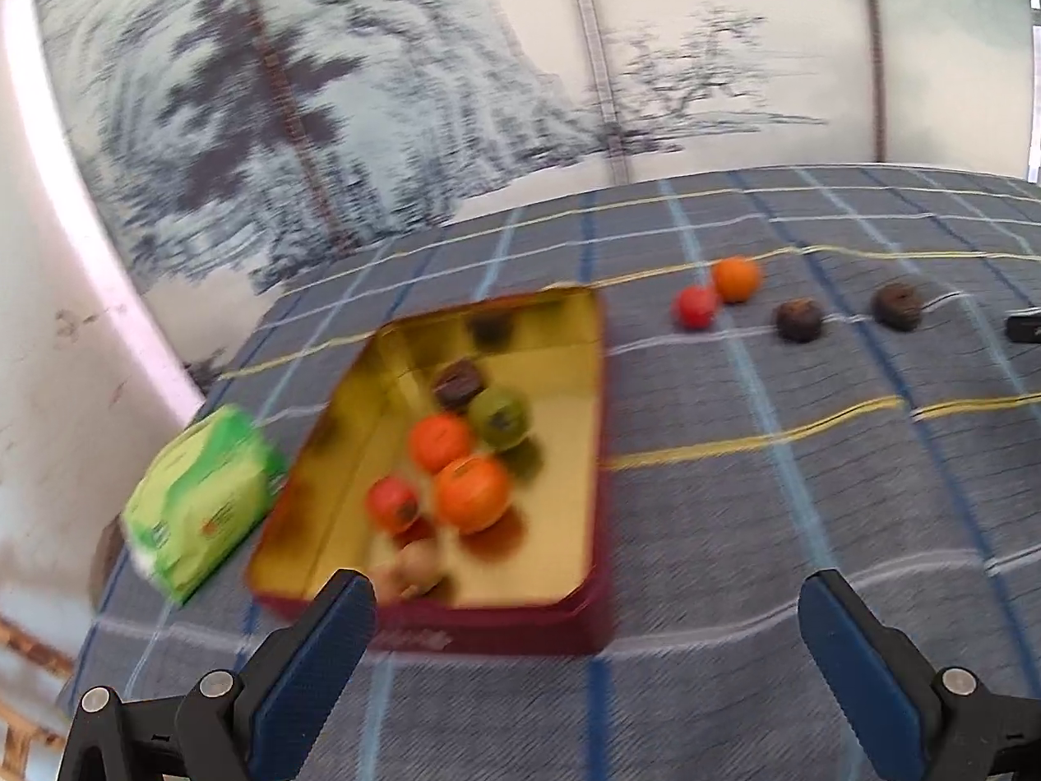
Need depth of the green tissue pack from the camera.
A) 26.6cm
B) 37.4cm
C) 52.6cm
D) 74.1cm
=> A)
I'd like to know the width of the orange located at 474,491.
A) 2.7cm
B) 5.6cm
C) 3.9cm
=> C)
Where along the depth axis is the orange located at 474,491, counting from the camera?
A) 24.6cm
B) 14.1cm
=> A)
